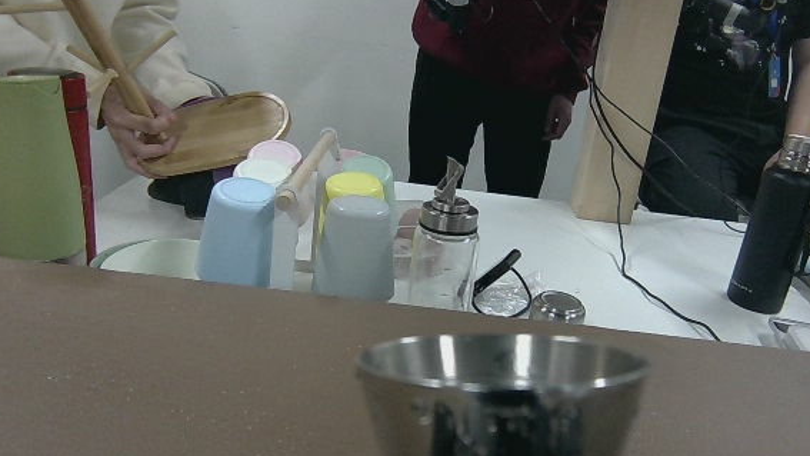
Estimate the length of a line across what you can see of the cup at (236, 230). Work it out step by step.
True size ≈ 6.0 cm
Opposite edges: (202, 228), (272, 234)
Size in pixels = √((272 − 202)² + (234 − 228)²) = 70 px
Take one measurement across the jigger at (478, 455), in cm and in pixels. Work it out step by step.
True size ≈ 8.9 cm
Opposite edges: (383, 455), (617, 455)
Size in pixels = 617 − 383 = 234 px
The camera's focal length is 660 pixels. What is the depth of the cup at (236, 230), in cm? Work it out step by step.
Distance = focal length × true size / size in pixels = 660 × 6.0 / 70 = 56.6 cm
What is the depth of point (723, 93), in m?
1.471
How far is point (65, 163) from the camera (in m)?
0.553
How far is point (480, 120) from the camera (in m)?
1.525
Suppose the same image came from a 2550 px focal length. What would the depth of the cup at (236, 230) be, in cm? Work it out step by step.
Distance = focal length × true size / size in pixels = 2550 × 6.0 / 70 = 218.6 cm
